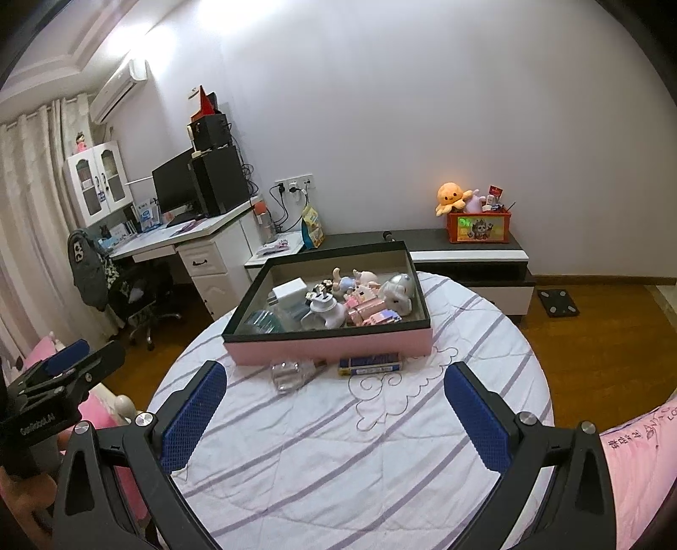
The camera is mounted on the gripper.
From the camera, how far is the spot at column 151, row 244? 128.8 centimetres
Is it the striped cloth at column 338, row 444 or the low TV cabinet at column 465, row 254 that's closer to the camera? The striped cloth
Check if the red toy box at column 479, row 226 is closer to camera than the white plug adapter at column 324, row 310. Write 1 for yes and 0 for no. 0
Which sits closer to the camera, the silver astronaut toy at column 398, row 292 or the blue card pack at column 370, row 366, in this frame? The blue card pack
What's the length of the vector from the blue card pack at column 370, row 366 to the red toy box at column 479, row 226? 110.3 centimetres
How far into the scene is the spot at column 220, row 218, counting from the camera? 120.9 centimetres
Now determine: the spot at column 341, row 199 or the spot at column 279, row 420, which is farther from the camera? The spot at column 341, row 199
